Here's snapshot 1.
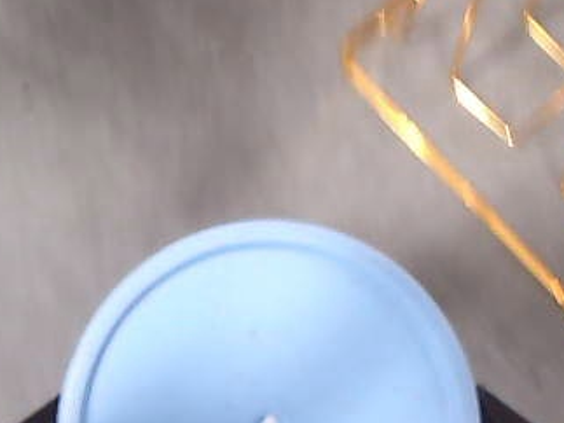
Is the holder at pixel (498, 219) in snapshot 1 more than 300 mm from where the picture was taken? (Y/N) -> Y
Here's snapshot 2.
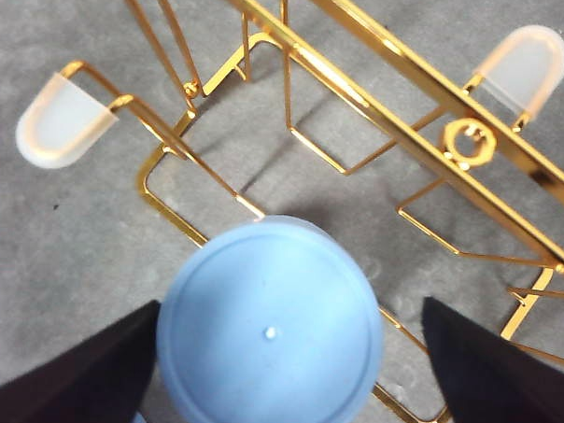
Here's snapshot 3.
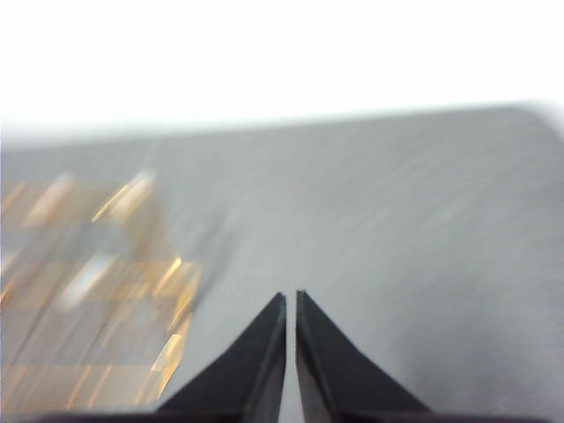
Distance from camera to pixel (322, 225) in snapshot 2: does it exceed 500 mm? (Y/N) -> N
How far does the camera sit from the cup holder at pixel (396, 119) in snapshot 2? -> Roughly 83 mm from the viewpoint.
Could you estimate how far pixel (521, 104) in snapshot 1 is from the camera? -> Approximately 429 mm.
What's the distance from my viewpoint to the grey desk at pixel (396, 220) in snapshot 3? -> Estimated at 541 mm.
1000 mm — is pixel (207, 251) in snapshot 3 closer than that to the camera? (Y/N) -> Y
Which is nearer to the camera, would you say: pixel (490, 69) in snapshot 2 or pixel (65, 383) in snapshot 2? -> Pretty sure it's pixel (65, 383) in snapshot 2.
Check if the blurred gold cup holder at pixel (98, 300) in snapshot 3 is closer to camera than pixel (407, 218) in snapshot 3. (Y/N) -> Y
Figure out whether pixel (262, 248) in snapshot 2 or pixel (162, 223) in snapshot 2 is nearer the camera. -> Closer: pixel (262, 248) in snapshot 2
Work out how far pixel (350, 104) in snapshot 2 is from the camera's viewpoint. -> Estimated at 263 mm.
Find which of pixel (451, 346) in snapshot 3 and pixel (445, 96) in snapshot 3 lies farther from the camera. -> Pixel (445, 96) in snapshot 3, it's more distant.
